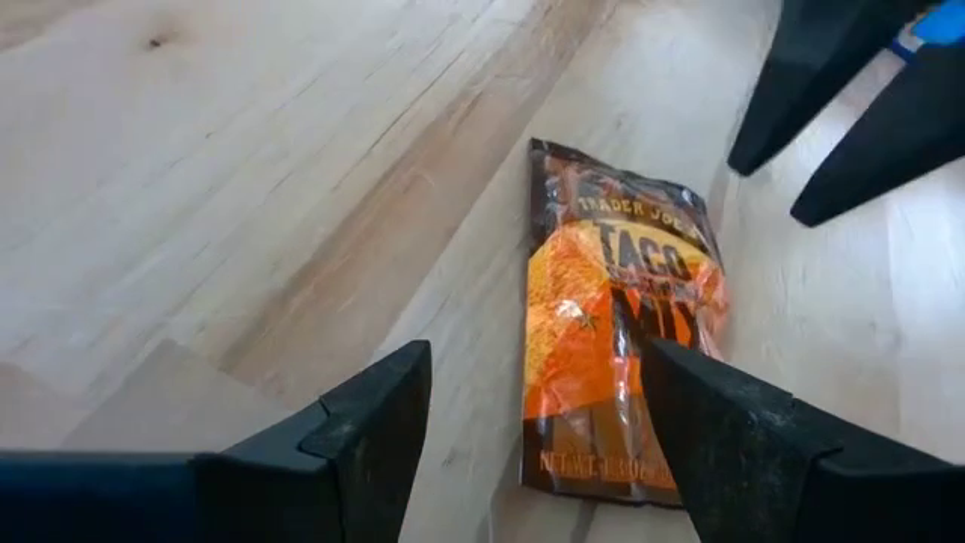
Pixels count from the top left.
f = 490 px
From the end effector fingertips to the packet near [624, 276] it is 5.7 centimeters.
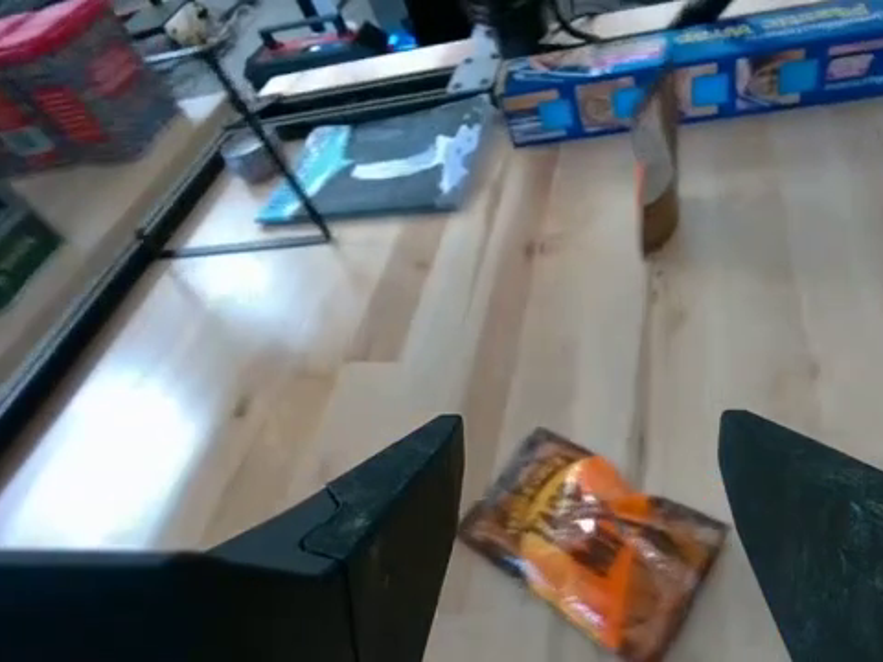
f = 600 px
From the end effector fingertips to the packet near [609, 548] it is 19.4 centimeters.
